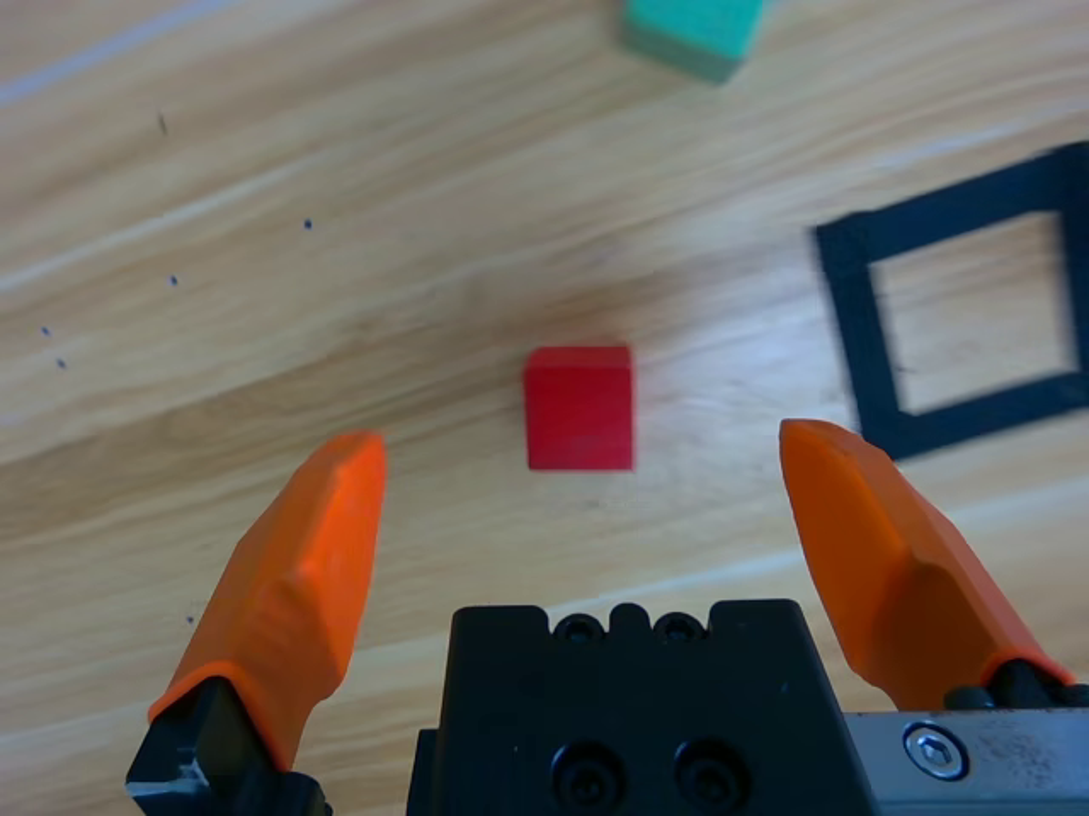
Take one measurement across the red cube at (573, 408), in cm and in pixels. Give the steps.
True size ≈ 3.8 cm
Endpoints: (524, 408), (635, 408)
Apparent size = 635 - 524 = 111 px
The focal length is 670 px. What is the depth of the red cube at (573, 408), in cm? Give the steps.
Distance from the camera = focal length * true size / apparent size = 670 * 3.8 / 111 = 22.9 cm
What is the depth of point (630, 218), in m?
0.26
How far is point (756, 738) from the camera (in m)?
0.06
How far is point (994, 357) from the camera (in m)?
0.26
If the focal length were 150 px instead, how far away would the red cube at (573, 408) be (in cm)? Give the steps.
Distance from the camera = focal length * true size / apparent size = 150 * 3.8 / 111 = 5.1 cm
